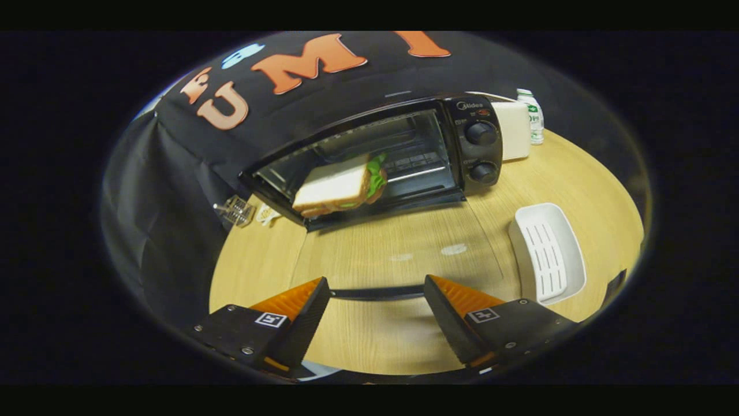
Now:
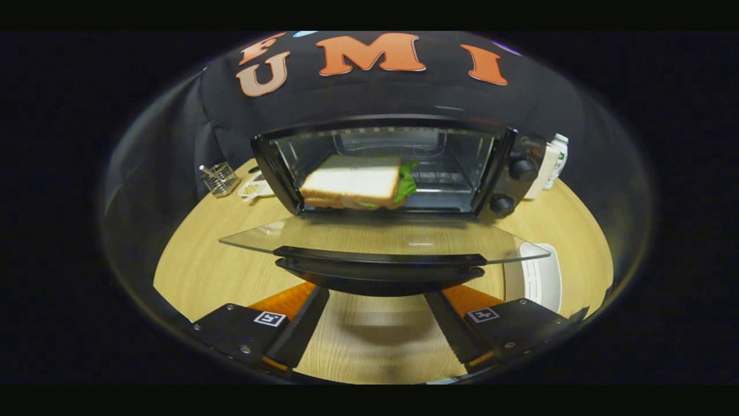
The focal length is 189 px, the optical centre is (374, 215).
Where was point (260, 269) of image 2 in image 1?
[290, 279]
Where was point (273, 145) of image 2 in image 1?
[257, 176]
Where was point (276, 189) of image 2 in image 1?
[280, 210]
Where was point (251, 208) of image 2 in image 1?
[271, 230]
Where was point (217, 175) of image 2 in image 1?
[233, 208]
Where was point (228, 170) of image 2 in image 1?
[241, 201]
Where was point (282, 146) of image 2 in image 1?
[266, 174]
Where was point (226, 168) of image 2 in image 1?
[237, 200]
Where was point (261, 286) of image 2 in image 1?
hidden
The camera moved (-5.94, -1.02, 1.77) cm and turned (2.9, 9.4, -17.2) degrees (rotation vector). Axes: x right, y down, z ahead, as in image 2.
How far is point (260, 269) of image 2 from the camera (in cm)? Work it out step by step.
Match in image 1: (290, 279)
Lens distortion: too large to triangulate
Depth by eye ≈ 28.8 cm
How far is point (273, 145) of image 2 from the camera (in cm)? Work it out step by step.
Match in image 1: (257, 176)
Lens distortion: too large to triangulate
Depth by eye ≈ 19.6 cm
